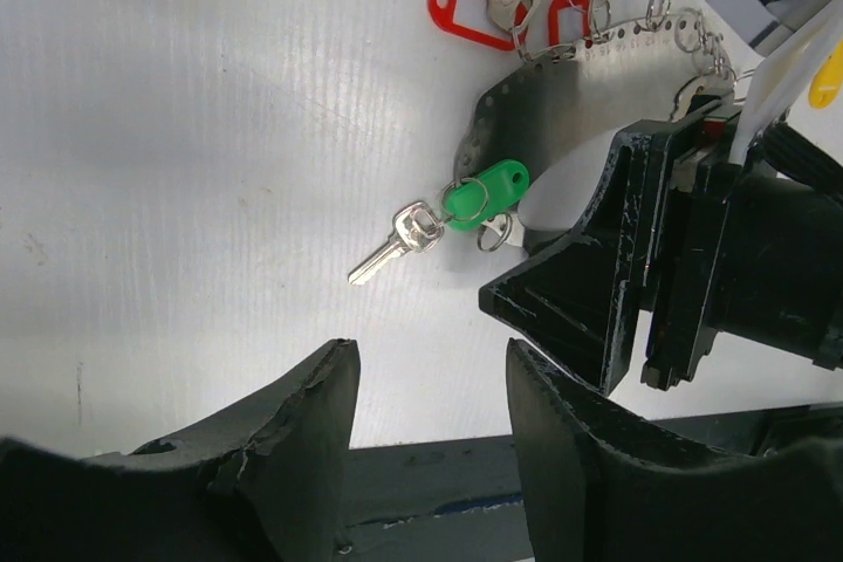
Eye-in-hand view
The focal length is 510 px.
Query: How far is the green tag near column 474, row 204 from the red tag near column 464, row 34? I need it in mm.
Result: 76 mm.
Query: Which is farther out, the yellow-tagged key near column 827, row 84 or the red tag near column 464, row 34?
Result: The yellow-tagged key.
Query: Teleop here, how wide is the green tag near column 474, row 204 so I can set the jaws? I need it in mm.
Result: 22 mm.
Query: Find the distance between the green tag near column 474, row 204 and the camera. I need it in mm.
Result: 249 mm.
